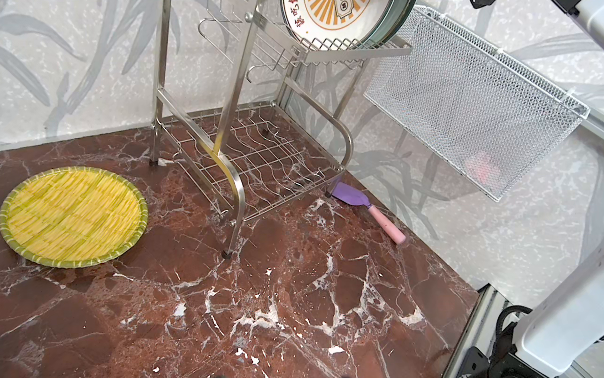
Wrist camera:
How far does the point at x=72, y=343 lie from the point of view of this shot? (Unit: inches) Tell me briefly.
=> The point at x=72, y=343 sits 13.7 in from the camera.
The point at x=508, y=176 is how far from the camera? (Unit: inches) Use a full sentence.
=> The point at x=508, y=176 has a depth from the camera of 25.5 in.
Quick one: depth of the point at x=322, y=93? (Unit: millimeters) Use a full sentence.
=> The point at x=322, y=93 has a depth from the camera of 926 mm.
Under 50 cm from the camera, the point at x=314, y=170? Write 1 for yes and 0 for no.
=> 0
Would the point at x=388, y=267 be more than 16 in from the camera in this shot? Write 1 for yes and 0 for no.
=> 1
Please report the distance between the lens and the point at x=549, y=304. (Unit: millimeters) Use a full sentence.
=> From the lens, the point at x=549, y=304 is about 408 mm away.
